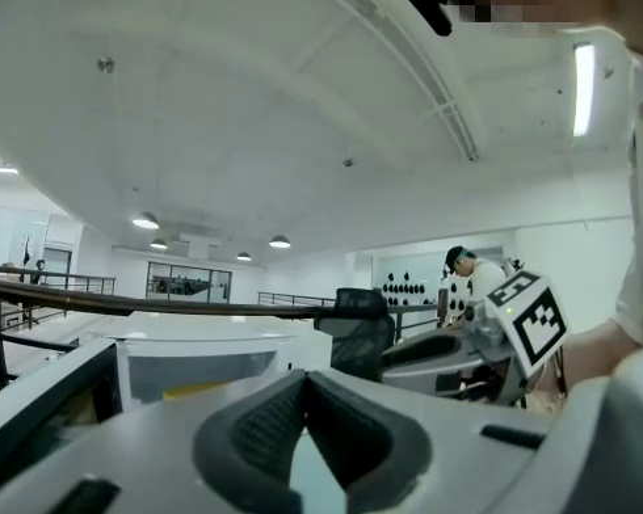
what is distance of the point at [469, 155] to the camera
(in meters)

about 2.672 m

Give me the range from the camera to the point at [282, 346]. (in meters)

about 0.379 m

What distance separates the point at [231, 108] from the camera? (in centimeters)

about 225.1 cm

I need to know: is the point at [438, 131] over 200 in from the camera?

no

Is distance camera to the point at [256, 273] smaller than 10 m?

yes

